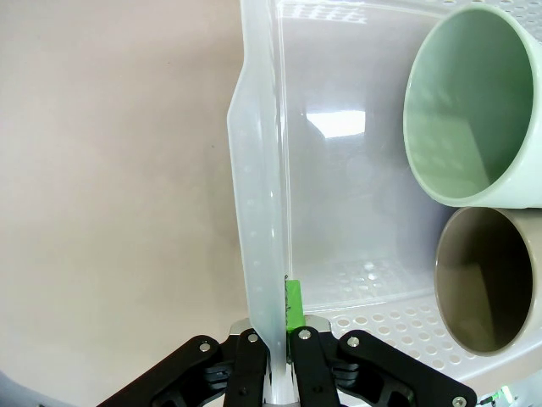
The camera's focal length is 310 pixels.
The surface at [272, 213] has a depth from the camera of 0.089 m.
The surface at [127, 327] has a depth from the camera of 0.221 m.
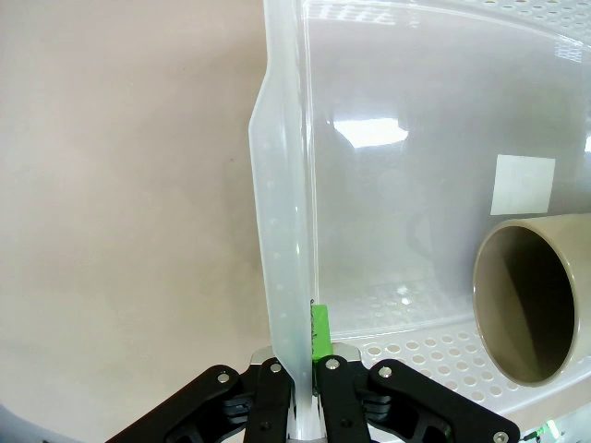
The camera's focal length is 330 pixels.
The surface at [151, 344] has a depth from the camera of 0.216 m.
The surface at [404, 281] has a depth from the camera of 0.192 m.
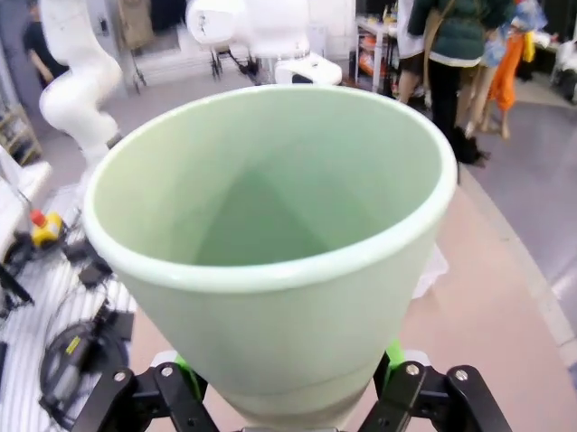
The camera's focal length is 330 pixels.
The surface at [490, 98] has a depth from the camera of 2.245 m.
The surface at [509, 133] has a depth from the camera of 2.407 m.
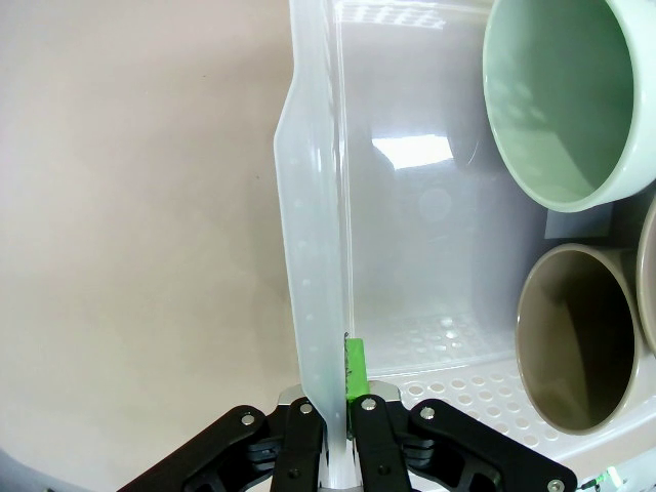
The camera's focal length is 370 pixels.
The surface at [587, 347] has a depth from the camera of 0.159 m.
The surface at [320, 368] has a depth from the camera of 0.098 m.
